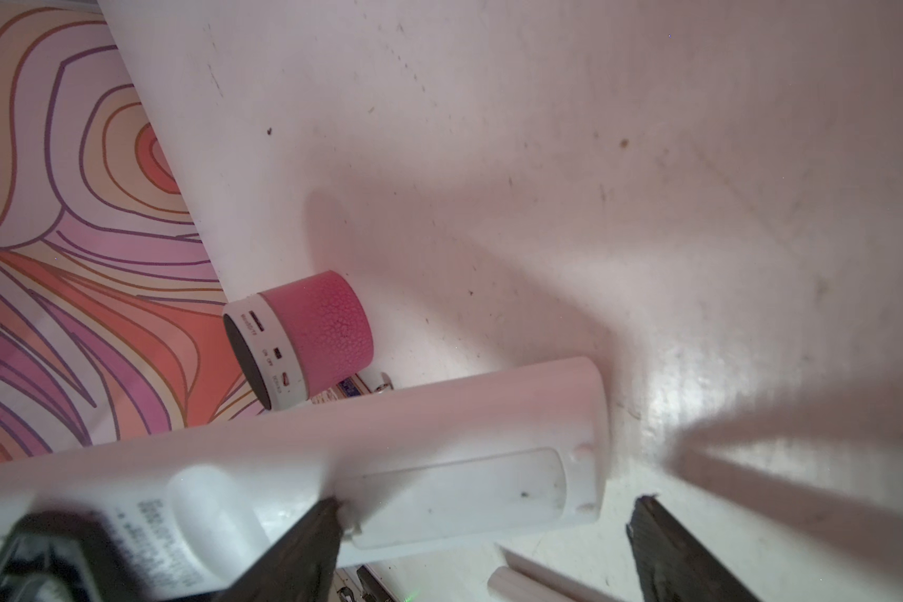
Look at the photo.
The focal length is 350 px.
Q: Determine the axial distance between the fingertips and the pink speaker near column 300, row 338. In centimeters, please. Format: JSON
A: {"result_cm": 9.4}
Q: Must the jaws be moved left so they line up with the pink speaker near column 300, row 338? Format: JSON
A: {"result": true}
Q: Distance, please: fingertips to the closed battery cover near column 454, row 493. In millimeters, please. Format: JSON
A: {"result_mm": 10}
